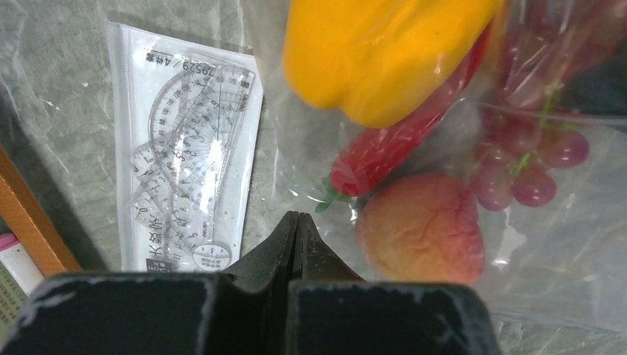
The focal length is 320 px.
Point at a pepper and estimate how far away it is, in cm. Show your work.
Position in the image: (373, 52)
Opposite edges: (283, 63), (458, 63)
Size in the image = 458 − 283 = 175 px
Actual size ≈ 6.8 cm
Depth = focal length × actual size / size in the image = 320 × 6.8 / 175 = 12.4 cm
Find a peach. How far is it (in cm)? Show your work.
Position in the image: (416, 228)
Opposite edges: (356, 224), (480, 230)
Size in the image = √((480 − 356)² + (230 − 224)²) = 124 px
Actual size ≈ 6.3 cm
Depth = focal length × actual size / size in the image = 320 × 6.3 / 124 = 16.3 cm
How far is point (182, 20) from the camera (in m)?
0.16
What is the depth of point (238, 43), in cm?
16.1
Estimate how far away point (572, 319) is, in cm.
23.0
